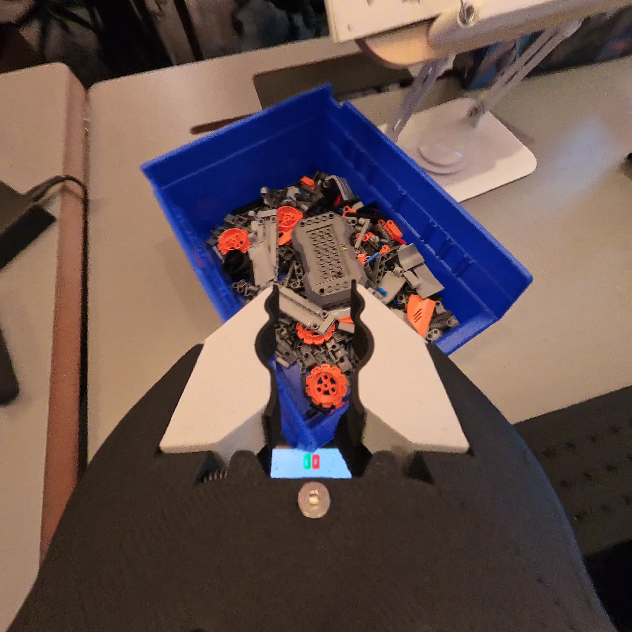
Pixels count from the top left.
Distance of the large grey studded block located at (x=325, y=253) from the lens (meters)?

About 0.274 meters.

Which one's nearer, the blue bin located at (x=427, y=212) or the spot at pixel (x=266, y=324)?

Going with the spot at pixel (x=266, y=324).

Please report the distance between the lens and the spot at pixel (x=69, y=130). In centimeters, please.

Depth: 37.3 centimeters.

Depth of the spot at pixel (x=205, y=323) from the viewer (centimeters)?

About 30.0 centimeters.

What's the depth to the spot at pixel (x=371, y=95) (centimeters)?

About 42.4 centimeters.

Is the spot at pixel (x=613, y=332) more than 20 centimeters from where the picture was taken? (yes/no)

yes

